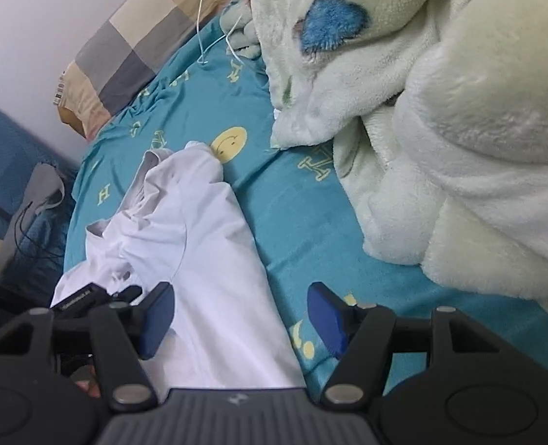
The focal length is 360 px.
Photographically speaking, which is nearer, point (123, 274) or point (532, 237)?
point (532, 237)

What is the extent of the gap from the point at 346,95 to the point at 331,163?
152mm

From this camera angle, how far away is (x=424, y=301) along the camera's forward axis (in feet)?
0.75

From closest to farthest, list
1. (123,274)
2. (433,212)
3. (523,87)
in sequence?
(523,87), (433,212), (123,274)

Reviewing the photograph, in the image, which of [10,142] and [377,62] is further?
[10,142]

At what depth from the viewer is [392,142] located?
22.1 centimetres

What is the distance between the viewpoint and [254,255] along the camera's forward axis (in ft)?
1.10

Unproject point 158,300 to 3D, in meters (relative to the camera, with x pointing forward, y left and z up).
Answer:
(0.111, 0.037, -0.025)

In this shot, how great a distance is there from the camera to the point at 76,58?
3.048ft

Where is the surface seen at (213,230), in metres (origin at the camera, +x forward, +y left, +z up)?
(0.369, 0.061, -0.008)

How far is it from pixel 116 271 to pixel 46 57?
1059 millimetres

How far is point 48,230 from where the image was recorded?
996 mm

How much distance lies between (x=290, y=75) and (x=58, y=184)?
3.338 ft

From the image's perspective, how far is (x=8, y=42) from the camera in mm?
919

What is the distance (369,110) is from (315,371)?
18.6 centimetres

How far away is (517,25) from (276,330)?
255mm

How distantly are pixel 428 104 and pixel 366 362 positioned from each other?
0.296ft

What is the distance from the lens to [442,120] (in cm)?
11.4

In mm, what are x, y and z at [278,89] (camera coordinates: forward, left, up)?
(394, -7, 151)

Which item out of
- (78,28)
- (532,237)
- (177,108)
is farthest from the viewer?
(78,28)

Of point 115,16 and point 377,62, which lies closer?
point 377,62

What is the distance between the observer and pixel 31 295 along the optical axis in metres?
1.09

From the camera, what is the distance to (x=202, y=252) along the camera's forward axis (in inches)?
14.29
